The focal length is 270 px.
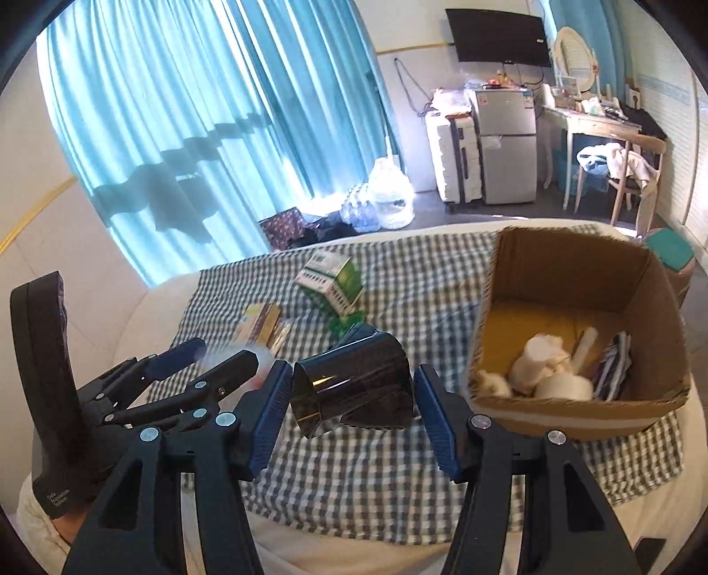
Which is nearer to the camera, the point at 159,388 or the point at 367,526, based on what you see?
the point at 367,526

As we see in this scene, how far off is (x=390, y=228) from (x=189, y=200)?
1.228 m

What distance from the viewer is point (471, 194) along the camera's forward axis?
1.612 m

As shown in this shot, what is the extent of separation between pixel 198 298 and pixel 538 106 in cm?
229.0

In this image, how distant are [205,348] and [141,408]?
10.4 centimetres

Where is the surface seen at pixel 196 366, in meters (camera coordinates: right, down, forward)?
(-0.356, 0.157, 0.531)

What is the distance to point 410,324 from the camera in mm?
444

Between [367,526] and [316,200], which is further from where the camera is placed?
[316,200]

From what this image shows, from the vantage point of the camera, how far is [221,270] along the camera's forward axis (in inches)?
28.02

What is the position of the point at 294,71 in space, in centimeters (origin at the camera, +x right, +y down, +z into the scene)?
(-44.6, -169.6, 150.1)

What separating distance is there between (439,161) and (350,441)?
1.691m

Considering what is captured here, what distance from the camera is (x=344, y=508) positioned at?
27.5cm

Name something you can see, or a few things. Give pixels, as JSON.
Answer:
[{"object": "cardboard box", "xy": [654, 283]}, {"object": "striped cloth", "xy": [612, 367]}]

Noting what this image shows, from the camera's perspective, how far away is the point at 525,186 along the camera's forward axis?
4.845 feet

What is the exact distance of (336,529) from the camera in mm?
260

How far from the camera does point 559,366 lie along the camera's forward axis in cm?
27.5

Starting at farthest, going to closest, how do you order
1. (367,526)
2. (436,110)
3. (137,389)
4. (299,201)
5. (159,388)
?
(299,201), (436,110), (159,388), (367,526), (137,389)

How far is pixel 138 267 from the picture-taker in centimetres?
89.1
